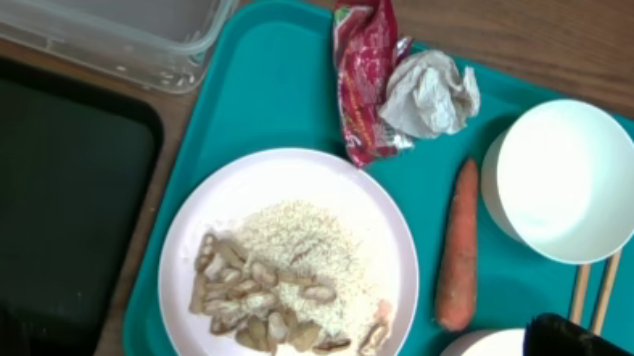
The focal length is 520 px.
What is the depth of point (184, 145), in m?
0.381
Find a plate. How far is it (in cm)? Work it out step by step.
Position in the image: (277, 174)
Edge pixels: (160, 282), (417, 282)
Size in the image = 417 - 160 = 257 px
Physical size ≈ 18.6 cm
Distance = focal length · physical size / size in the image = 520 · 18.6 / 257 = 37.6 cm
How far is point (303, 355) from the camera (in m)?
0.377
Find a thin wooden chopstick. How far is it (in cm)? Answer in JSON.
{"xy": [605, 293], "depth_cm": 41.9}
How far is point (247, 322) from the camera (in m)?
0.372
